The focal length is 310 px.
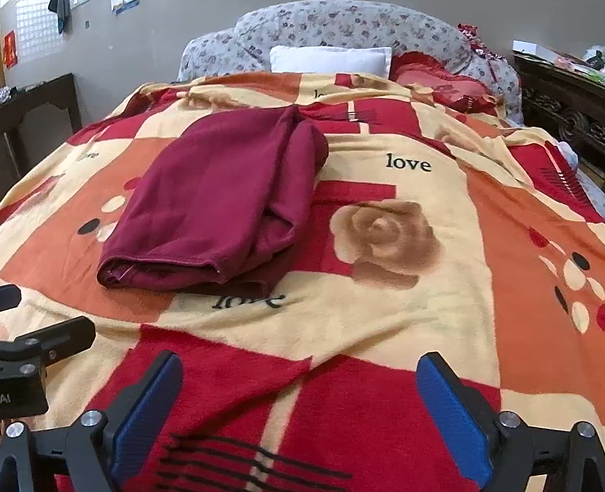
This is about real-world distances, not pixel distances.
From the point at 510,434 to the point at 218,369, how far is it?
0.16 metres

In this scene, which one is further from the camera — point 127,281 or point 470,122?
point 470,122

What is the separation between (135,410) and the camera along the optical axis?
7.1cm

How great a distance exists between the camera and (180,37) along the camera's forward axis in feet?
3.84

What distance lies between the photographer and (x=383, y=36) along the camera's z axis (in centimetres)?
88.0

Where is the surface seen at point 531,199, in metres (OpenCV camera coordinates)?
(0.317, -0.070, 0.338)

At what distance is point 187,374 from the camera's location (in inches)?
6.65

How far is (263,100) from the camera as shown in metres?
0.59

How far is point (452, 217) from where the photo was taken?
11.70 inches

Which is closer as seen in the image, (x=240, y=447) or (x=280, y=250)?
(x=240, y=447)

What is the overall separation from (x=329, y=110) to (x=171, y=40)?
1.20 meters

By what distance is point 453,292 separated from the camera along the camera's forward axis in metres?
0.22

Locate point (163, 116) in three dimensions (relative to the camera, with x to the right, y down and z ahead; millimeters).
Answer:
(-256, -244, 494)

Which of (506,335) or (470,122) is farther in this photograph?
(470,122)

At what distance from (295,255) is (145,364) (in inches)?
5.75

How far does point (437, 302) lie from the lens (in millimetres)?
215

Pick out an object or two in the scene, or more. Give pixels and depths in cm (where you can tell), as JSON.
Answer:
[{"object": "bed", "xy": [481, 222], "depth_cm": 29.2}, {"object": "dark wooden cabinet", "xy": [591, 122]}, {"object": "white pillow", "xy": [331, 60], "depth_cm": 87.3}, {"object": "dark side table", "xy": [6, 122]}]

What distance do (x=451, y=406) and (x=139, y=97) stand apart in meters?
0.83
